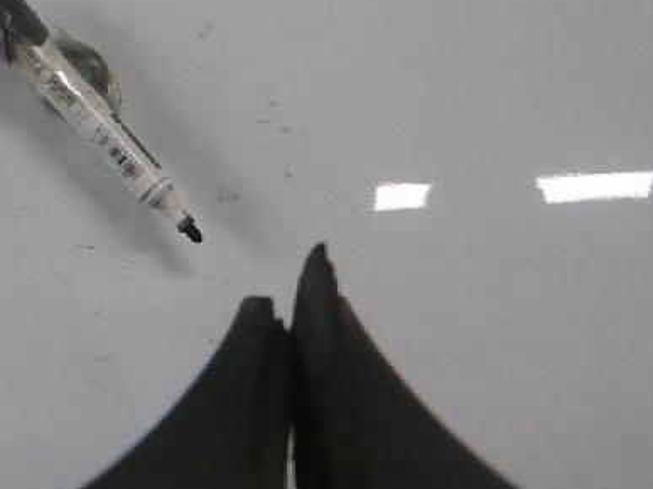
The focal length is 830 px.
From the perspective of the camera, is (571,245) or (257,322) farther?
(571,245)

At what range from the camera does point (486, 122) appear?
33.1 centimetres

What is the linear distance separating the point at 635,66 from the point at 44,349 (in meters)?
0.26

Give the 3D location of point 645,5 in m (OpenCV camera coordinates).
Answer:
(0.128, -0.096, 0.332)

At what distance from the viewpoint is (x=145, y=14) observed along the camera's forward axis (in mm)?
330

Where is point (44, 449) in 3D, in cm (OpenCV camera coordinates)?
(-11.0, 7.9, 33.0)

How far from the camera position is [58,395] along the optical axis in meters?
0.33

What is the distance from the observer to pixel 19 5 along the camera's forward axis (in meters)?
0.30

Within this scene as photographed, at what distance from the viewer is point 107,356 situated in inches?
12.98

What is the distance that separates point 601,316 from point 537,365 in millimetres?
31

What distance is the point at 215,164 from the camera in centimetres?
33.0

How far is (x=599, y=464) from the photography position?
33.0 centimetres

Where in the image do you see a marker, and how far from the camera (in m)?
(80, 103), 0.304 m

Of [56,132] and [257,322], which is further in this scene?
[56,132]

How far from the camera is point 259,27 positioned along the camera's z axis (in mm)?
331

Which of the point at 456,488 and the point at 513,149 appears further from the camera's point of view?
the point at 513,149

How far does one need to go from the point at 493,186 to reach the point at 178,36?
14.1cm

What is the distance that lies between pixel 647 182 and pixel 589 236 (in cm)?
3.1
